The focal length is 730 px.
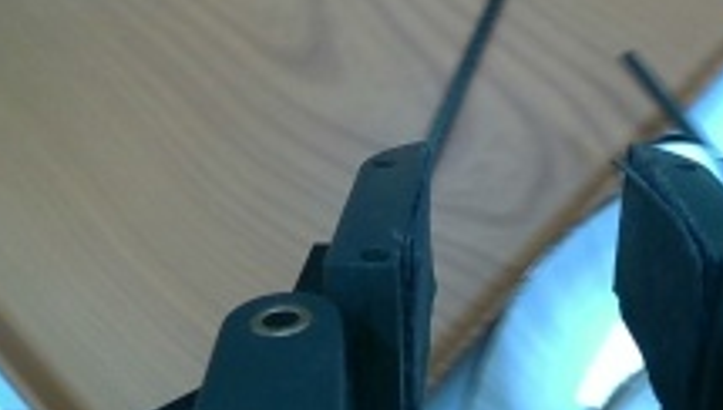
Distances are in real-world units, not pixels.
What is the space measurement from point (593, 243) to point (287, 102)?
10.3cm

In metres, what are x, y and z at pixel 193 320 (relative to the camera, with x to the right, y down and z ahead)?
(-0.043, 0.030, 0.199)

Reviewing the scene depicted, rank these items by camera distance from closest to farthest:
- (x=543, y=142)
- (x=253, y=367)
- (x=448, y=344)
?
(x=253, y=367), (x=448, y=344), (x=543, y=142)

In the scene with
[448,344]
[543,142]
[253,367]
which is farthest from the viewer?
[543,142]

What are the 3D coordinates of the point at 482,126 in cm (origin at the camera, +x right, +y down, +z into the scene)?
(3.8, -2.4, 22.1)

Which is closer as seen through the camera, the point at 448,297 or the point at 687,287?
the point at 687,287

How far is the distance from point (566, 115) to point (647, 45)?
0.138 feet

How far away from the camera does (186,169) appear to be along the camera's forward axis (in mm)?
219

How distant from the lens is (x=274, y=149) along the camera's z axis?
0.22m

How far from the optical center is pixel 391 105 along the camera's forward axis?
0.740 ft

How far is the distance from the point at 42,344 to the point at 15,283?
1.9 cm

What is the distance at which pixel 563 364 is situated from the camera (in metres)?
0.17

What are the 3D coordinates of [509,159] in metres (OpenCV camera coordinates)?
(0.045, -0.014, 0.215)

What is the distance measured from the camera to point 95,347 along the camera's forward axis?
0.646 ft

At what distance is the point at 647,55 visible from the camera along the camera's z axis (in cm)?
23.1

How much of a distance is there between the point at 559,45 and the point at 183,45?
4.78 inches

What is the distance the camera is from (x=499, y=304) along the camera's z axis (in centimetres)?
19.2

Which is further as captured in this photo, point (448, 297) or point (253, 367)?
point (448, 297)

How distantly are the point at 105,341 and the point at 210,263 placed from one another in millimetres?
32

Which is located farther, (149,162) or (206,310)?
(149,162)

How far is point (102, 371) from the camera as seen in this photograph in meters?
0.19

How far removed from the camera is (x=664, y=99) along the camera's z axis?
0.729 feet

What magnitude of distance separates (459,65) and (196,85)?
0.08 m
